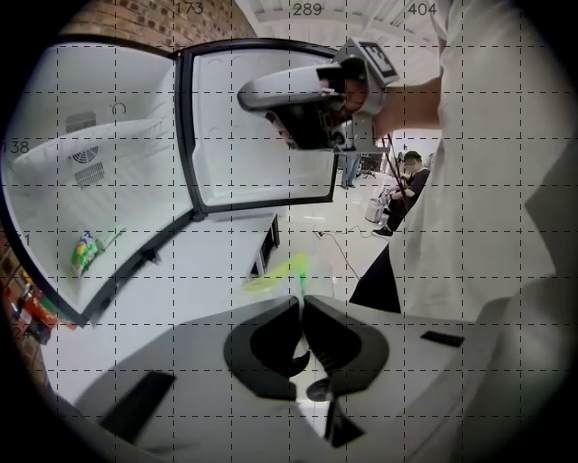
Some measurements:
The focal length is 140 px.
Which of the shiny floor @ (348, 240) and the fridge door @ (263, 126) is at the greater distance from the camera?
I think the shiny floor.
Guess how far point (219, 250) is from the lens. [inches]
Roughly 11.6 inches from the viewpoint.
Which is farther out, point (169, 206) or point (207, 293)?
Point (169, 206) is more distant.
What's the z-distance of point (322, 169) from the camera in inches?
About 13.1 inches from the camera.
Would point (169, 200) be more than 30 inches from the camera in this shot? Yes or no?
no
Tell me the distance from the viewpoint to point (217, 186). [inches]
Maybe 12.6 inches.
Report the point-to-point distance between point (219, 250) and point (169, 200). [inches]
It's about 9.8 inches.
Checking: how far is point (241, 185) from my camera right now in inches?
13.1 inches.
